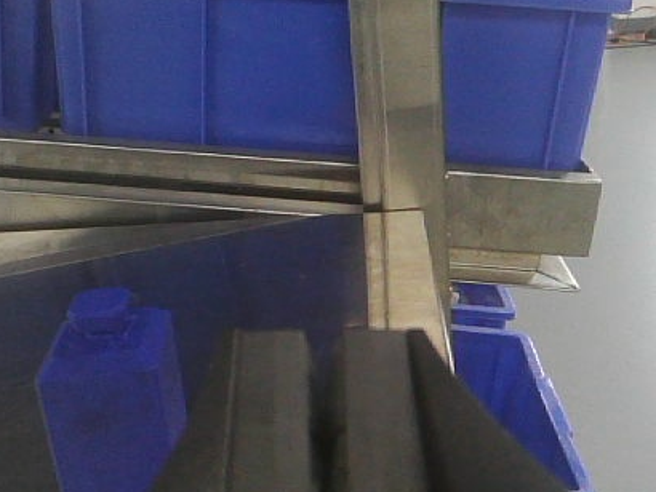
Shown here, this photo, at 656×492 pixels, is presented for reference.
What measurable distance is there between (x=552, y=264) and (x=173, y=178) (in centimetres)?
32.3

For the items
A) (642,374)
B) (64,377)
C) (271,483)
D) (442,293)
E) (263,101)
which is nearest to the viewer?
(271,483)

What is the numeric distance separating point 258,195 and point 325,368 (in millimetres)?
543

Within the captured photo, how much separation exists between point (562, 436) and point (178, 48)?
26.98 inches

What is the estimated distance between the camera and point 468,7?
0.591m

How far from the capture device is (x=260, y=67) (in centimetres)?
62.8

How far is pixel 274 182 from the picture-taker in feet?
2.103

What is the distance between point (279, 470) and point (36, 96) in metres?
0.696

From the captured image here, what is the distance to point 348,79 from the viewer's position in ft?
2.052

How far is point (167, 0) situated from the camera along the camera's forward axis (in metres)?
0.610

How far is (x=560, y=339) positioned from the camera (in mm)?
1737

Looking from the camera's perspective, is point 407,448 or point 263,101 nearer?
point 407,448

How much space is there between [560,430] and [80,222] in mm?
672

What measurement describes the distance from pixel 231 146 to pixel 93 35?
5.54 inches

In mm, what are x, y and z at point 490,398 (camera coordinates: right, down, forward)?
(238, 222, 1193)

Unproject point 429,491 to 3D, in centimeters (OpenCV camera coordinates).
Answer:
(1.1, 2.6, 8.8)

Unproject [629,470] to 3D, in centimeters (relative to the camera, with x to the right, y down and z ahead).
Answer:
(49.8, 36.8, 136.6)

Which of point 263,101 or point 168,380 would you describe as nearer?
point 168,380

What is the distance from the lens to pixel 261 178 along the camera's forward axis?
64.1cm

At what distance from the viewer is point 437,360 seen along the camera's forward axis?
0.111 meters

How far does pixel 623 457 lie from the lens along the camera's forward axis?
1395 mm

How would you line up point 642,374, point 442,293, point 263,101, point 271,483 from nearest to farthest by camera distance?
point 271,483, point 442,293, point 263,101, point 642,374

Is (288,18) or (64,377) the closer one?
(64,377)
